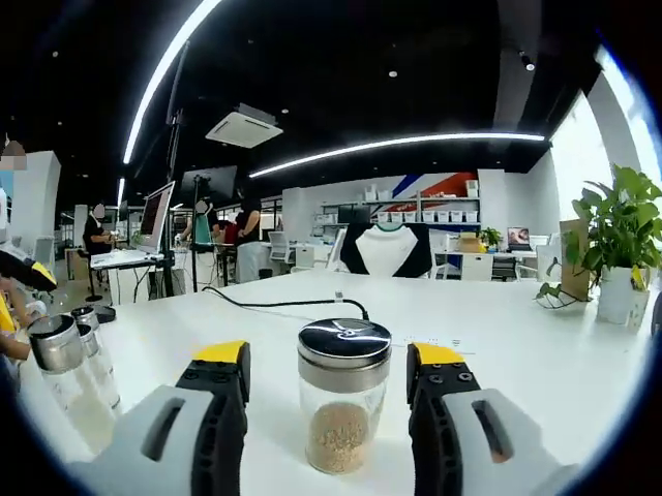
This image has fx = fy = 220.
[request] how much further back is the surface at x=405, y=182 compared to the seasoning bottle seen at x=341, y=396
(Unit: cm) Just the number.
[reply] 493
[request] From the camera's point of view, which is nearer: the surface at x=209, y=290 or the surface at x=491, y=265?
[reply] surface at x=209, y=290
[request] With the surface at x=198, y=375 as zero, what's the depth of the surface at x=296, y=205 in cm? Just the number.
[reply] 589
